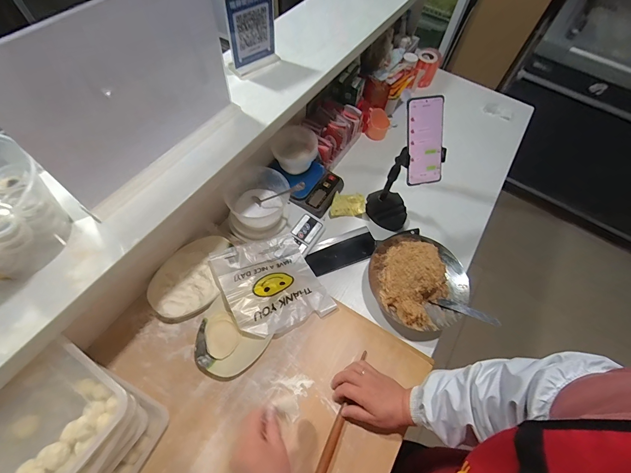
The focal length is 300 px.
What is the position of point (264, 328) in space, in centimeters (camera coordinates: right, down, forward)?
(-10.2, 18.5, 59.9)

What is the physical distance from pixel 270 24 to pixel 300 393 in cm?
71.0

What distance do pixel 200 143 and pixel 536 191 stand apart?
2028 mm

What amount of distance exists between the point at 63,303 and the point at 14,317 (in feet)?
0.18

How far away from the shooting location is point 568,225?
1921mm

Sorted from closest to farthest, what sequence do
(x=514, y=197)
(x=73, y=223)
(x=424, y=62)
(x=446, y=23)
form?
(x=73, y=223) → (x=424, y=62) → (x=446, y=23) → (x=514, y=197)

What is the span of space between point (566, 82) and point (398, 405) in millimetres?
1721

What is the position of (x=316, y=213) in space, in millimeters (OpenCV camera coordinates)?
(3, -59, 780)

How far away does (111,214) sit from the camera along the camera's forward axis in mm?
434

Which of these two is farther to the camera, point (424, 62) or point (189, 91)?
point (424, 62)

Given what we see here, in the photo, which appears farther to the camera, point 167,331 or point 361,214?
point 361,214

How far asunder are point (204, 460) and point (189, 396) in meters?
0.10

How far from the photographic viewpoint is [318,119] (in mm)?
876

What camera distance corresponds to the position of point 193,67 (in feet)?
1.47

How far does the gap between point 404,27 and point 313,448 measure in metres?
1.32

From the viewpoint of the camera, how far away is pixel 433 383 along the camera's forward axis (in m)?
0.47

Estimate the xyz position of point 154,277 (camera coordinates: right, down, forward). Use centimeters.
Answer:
(-33.5, 8.5, 62.3)

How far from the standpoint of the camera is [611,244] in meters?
1.83

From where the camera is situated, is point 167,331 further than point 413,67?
No

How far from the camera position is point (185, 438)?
52.1 centimetres

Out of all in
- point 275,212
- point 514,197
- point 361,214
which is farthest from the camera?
point 514,197

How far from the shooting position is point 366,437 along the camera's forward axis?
542 mm

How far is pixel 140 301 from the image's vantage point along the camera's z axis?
60.8 centimetres
